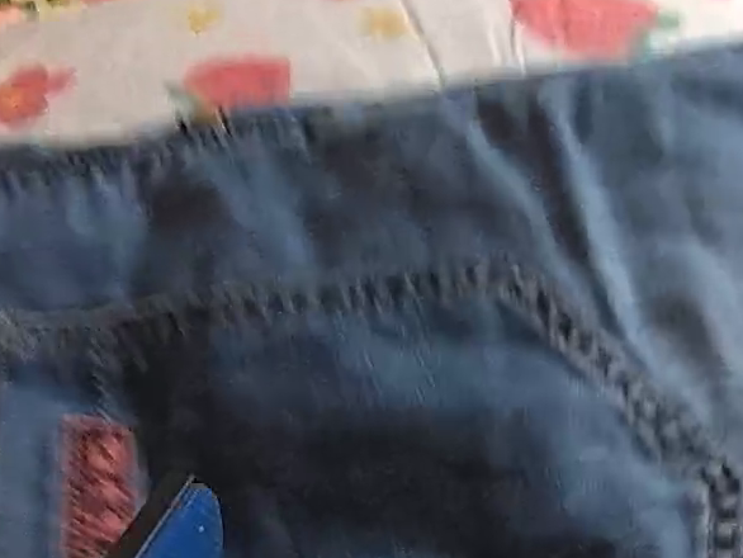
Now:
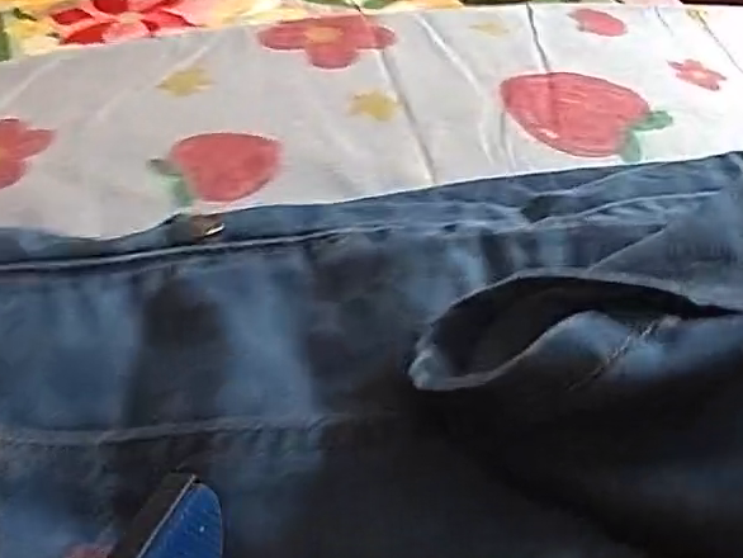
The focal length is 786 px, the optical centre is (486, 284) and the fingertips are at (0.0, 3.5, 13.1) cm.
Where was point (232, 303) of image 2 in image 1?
[236, 184]
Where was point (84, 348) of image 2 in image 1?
[90, 234]
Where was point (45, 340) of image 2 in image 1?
[53, 230]
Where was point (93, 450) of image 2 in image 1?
[98, 332]
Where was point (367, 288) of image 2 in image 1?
[367, 160]
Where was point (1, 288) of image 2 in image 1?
[11, 185]
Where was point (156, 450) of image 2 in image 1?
[159, 329]
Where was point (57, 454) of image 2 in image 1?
[63, 335]
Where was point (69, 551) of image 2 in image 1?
[71, 416]
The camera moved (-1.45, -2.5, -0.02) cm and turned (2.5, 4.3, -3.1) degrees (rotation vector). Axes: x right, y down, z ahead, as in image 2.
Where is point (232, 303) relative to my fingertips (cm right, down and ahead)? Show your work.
Same point in image 1: (236, 184)
Lens distortion: small
With the camera's turn undone = (236, 184) rotated by (-2.5, -4.3, 3.1) degrees = (176, 201)
Disparity in y = 201 - 303 = -102 px
Pixels from centre = 201 - 284 = -83 px
Depth = (focal length * move down - pixels from centre * move ahead) / disparity = (786 * (-2.5) - (-83) * (-0.02)) / (-102) = (-1965 - 1.66) / (-102) = -1966.66 / (-102) = 19.3 cm
Right of the camera ≈ -6.4 cm
Down from the camera ≈ 0.5 cm
From the fingertips = (right, down, depth) - fingertips = (-6.4, 0.5, 19.3) - (0.0, 3.5, 13.1) = (-6.4, -3.0, 6.2) cm
If I closed now, would that point be between the fingertips? no
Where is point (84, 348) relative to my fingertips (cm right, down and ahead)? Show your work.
Same point in image 1: (90, 234)
Lens distortion: too large to triangulate
Depth by eye ≈ 17.0 cm
Right of the camera ≈ -9.6 cm
Down from the camera ≈ 1.5 cm
From the fingertips = (right, down, depth) - fingertips = (-9.6, 1.5, 17.0) - (0.0, 3.5, 13.1) = (-9.6, -2.0, 3.9) cm
If I closed now, would that point be between the fingertips? no
